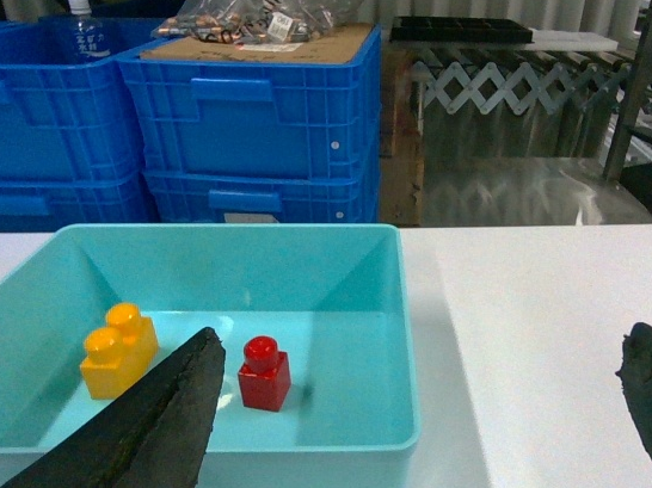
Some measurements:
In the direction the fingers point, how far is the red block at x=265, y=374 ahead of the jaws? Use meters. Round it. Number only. 0.18
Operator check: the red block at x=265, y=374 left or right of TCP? left
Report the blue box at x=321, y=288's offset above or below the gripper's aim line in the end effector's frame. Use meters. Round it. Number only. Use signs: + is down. 0.22
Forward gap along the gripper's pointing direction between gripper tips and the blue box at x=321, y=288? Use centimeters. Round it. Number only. 30
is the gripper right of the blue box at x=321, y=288 Yes.
